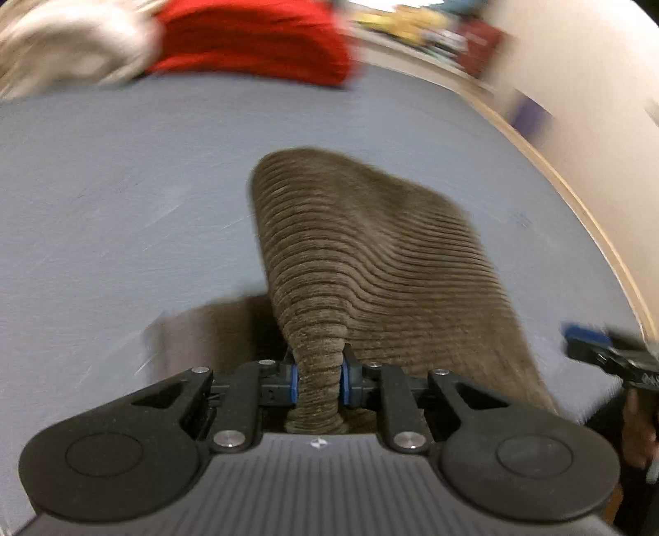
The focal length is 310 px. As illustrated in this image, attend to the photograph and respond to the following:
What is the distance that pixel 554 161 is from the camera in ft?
4.034

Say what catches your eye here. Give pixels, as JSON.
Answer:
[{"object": "brown corduroy pants", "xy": [363, 256]}]

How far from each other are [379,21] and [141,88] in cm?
135.8

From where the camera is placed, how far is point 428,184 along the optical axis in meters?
0.559

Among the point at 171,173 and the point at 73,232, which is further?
the point at 171,173

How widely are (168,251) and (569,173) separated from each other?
5.779 ft

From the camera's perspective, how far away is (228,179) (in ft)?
1.331

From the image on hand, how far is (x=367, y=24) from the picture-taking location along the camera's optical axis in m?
1.253

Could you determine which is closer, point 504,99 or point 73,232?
point 73,232

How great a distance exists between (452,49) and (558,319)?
5.323ft

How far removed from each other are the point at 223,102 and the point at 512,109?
149.0cm

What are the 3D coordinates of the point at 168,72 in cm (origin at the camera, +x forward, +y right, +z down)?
(61.5, -41.2, -54.3)

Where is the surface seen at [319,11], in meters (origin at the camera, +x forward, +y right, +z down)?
(0.618, -0.006, -0.729)

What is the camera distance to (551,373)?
13.69 inches

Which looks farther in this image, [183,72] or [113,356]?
[183,72]

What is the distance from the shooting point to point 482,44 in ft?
3.703

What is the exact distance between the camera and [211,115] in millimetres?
511

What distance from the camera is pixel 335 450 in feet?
0.194
